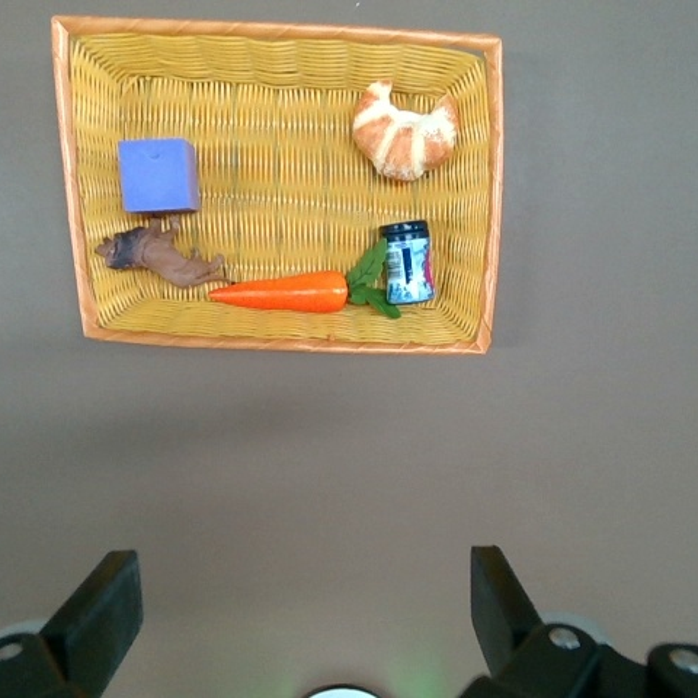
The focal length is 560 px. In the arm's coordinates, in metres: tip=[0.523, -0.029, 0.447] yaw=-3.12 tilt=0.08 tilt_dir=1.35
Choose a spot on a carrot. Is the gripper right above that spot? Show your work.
Carrot: at (317, 291)
Spot straight below the gripper: (337, 333)
Error right in the picture: about -0.019 m
Error up in the picture: about 0.040 m
Picture right, in the arm's axes = (cos(yaw), sin(yaw)) = (cos(-3.12), sin(-3.12)) = (-1.000, -0.022)
Picture up, in the arm's axes = (-sin(yaw), cos(yaw)) = (0.022, -1.000)
Move = error right * picture right + error up * picture up = -0.019 * (-1.000, -0.022) + 0.040 * (0.022, -1.000) = (0.020, -0.040) m
New position = tip + move = (0.523, -0.029) + (0.020, -0.040) = (0.543, -0.069) m
Distance to move = sqrt(0.020^2 + (-0.040)^2) = 0.045 m
Lined up (within 0.02 m)? 0.045 >= 0.02, so no
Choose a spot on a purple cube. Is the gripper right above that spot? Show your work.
Purple cube: at (156, 166)
Spot straight below the gripper: (337, 333)
Error right in the picture: about -0.162 m
Error up in the picture: about 0.159 m
Picture right, in the arm's axes = (cos(yaw), sin(yaw)) = (cos(-3.12), sin(-3.12)) = (-1.000, -0.022)
Picture up, in the arm's axes = (-sin(yaw), cos(yaw)) = (0.022, -1.000)
Move = error right * picture right + error up * picture up = -0.162 * (-1.000, -0.022) + 0.159 * (0.022, -1.000) = (0.165, -0.155) m
New position = tip + move = (0.523, -0.029) + (0.165, -0.155) = (0.688, -0.184) m
Distance to move = sqrt(0.165^2 + (-0.155)^2) = 0.226 m
Lined up (within 0.02 m)? 0.226 >= 0.02, so no
